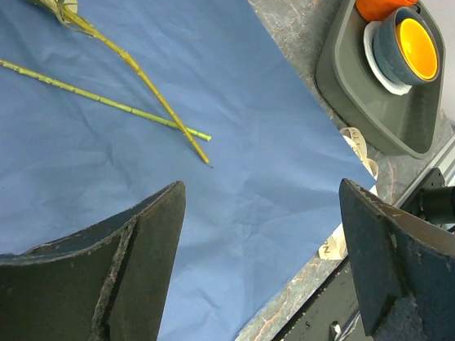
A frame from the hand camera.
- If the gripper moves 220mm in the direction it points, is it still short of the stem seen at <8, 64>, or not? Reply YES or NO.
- NO.
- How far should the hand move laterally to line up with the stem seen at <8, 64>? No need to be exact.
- Left by 212mm.
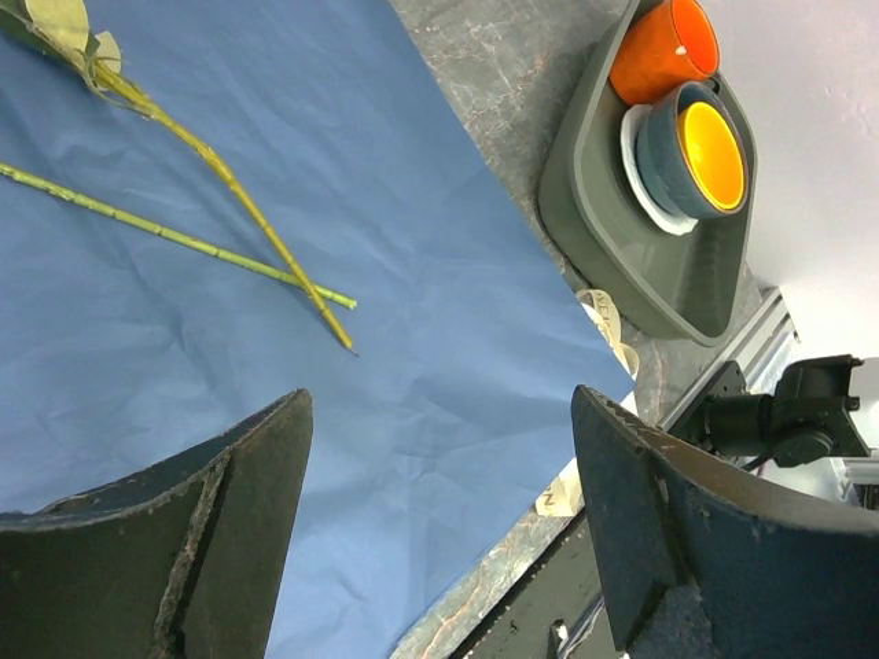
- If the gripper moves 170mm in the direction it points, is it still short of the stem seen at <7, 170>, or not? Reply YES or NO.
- NO.
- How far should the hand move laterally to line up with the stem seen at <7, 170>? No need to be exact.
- Left by 201mm.
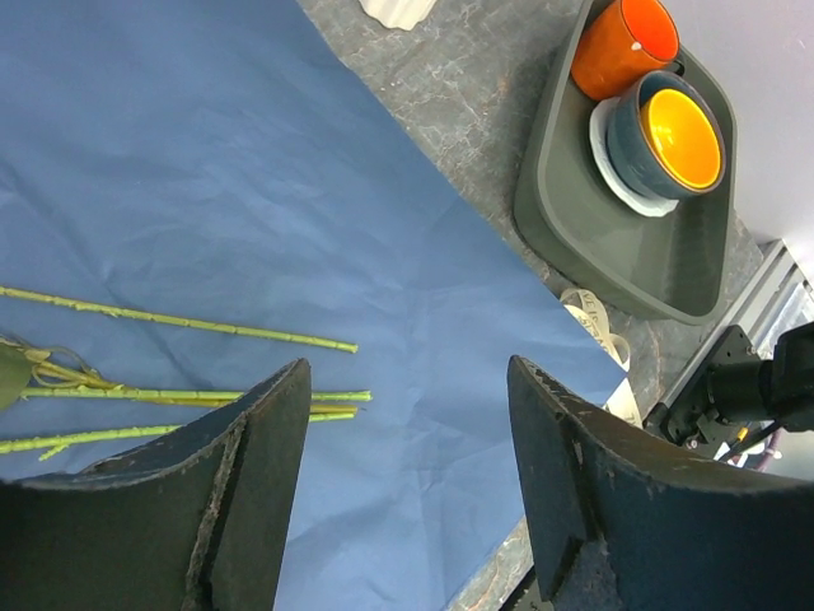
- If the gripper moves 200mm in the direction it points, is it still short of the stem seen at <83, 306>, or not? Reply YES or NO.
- NO.
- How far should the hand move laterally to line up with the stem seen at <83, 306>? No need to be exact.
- Left by 200mm.
